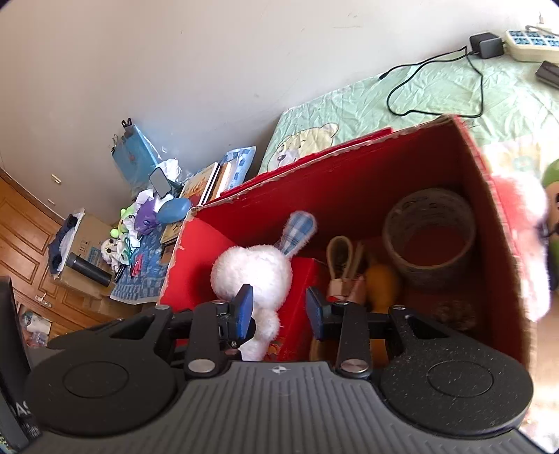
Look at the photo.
Q1. What's the z-distance of the looped beige strap seen at (340, 254) from the camera?
1. 25cm 2. 12cm 3. 114cm 4. 54cm
A1. 1. 25cm

Q2. How far away from the viewer does the small red carton seen at (300, 275) sit?
1. 6cm 2. 53cm 3. 13cm 4. 26cm
A2. 4. 26cm

Q3. Estimate how far from the lens the spot at (179, 54) is.
1. 503cm 2. 236cm 3. 110cm 4. 52cm
A3. 4. 52cm

Q4. Which would the camera see as farther away: the spot at (247, 183) or the spot at (252, 42)?
1. the spot at (247, 183) 2. the spot at (252, 42)
A4. 2. the spot at (252, 42)

Q5. How far do you reckon the spot at (87, 127) is from the small red carton seen at (300, 275)?
1. 56cm 2. 200cm 3. 106cm
A5. 3. 106cm

